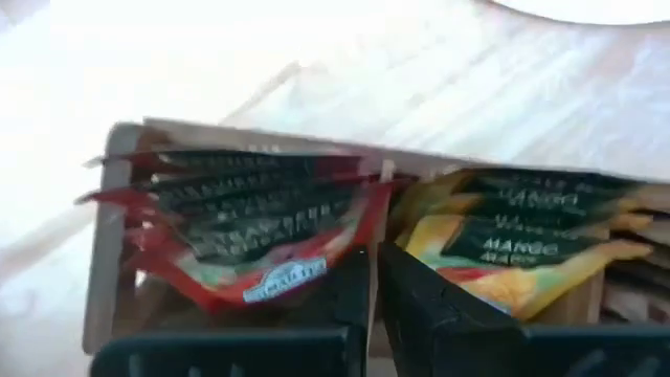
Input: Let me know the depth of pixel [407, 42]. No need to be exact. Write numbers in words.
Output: Sixteen centimetres.
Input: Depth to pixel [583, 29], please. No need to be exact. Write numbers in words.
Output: Sixteen centimetres.
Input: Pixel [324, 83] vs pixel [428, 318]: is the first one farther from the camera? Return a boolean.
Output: True
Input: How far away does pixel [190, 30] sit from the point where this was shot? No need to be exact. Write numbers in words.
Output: Sixteen centimetres.
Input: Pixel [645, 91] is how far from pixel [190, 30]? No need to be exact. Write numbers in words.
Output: Twenty-two centimetres.
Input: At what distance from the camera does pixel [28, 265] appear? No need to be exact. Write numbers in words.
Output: Sixteen centimetres.
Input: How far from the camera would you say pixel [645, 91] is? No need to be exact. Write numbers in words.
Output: Seventeen centimetres.
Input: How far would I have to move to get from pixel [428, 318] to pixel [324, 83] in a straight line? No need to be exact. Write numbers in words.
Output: Thirteen centimetres.
